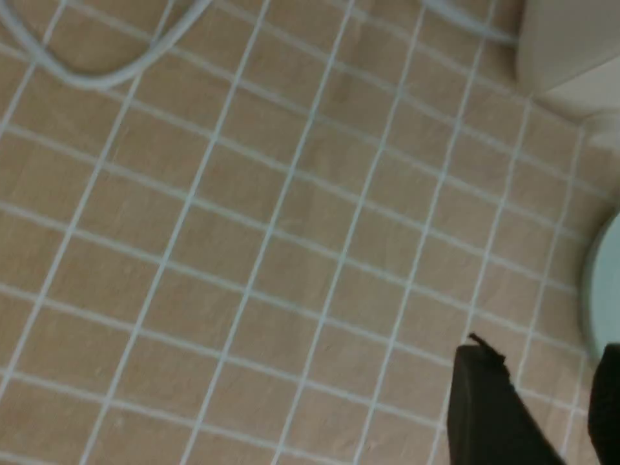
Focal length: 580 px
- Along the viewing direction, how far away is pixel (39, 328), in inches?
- About 11 inches.
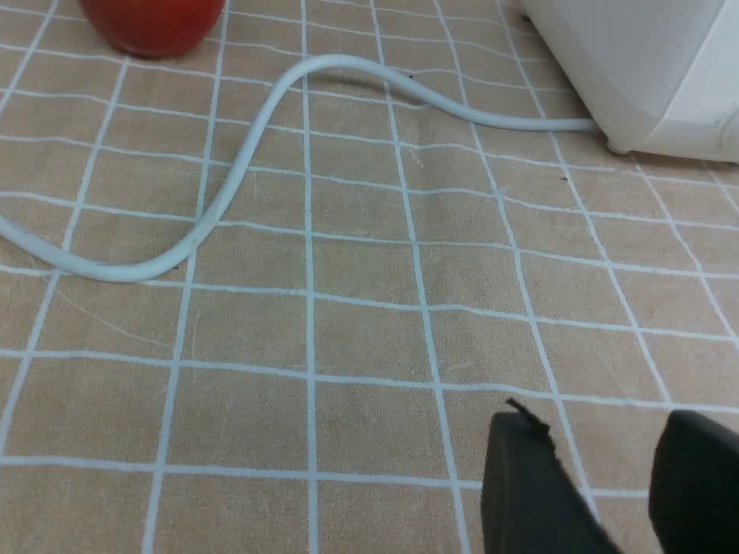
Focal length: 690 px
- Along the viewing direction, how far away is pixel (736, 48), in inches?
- About 13 inches.
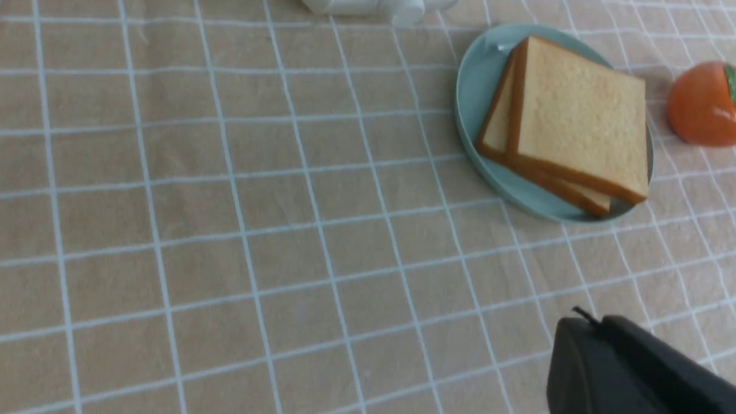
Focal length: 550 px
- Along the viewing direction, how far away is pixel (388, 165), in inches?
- About 16 inches.
